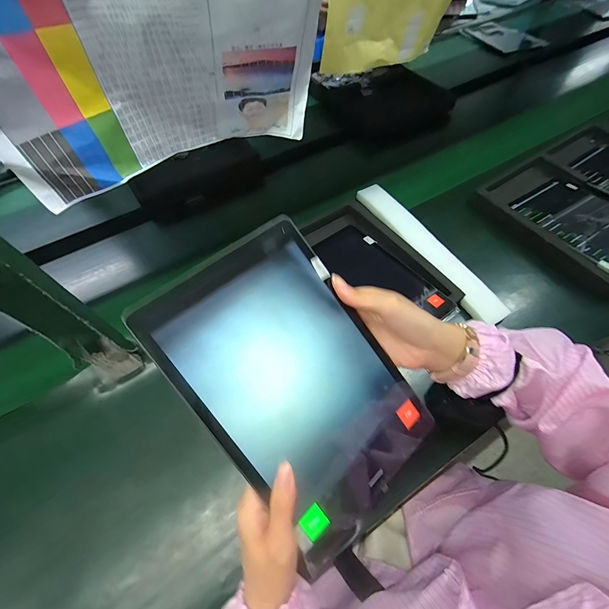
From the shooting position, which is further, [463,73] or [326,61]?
[463,73]

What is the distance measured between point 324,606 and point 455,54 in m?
1.511

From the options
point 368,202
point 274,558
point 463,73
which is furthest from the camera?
point 463,73

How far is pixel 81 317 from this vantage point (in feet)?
1.161

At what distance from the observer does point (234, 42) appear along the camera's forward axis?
0.881ft

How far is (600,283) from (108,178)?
72.3 cm

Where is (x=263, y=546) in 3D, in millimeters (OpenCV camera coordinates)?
(-31, 185, 232)

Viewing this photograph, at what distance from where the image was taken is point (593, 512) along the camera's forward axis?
220mm

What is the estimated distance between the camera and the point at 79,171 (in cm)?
27.8

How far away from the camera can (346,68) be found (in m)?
0.356

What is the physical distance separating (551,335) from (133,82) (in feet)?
1.597

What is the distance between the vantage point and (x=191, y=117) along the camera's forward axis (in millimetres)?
318

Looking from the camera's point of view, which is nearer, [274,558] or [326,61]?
[274,558]

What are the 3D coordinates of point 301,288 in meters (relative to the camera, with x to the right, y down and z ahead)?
(-0.003, -0.015, 0.284)

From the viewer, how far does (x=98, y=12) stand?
0.223 m

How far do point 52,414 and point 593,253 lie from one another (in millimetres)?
902

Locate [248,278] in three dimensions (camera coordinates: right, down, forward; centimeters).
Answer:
(-5.0, -2.3, 27.2)

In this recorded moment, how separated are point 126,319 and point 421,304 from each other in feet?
1.351

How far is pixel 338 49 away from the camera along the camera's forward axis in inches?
13.11

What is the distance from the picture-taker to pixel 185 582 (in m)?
0.346

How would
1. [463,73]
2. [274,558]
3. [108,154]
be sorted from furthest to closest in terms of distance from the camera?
[463,73] → [108,154] → [274,558]

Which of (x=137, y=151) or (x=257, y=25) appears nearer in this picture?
(x=257, y=25)

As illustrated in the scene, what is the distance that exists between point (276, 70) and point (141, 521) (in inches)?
21.39
